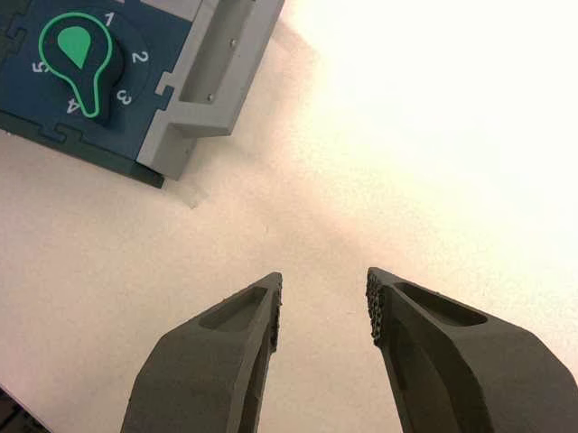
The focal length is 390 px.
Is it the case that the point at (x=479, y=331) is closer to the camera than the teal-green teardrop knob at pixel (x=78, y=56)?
Yes.
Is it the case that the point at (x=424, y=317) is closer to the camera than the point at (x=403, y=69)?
Yes.
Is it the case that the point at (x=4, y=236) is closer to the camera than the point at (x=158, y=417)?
No.
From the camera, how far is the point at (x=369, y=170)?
33.9 cm.
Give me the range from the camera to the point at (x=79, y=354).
32.7 cm.
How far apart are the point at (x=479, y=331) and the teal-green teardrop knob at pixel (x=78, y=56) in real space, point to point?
25.1 cm.
